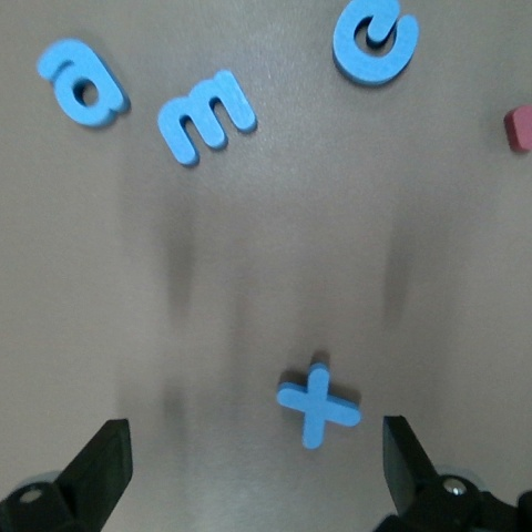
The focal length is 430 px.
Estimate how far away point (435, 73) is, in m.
0.170
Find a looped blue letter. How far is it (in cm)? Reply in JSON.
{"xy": [70, 65], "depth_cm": 16.8}
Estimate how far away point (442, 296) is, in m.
0.184
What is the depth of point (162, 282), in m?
0.186
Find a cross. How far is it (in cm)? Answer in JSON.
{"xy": [311, 399], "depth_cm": 18.6}
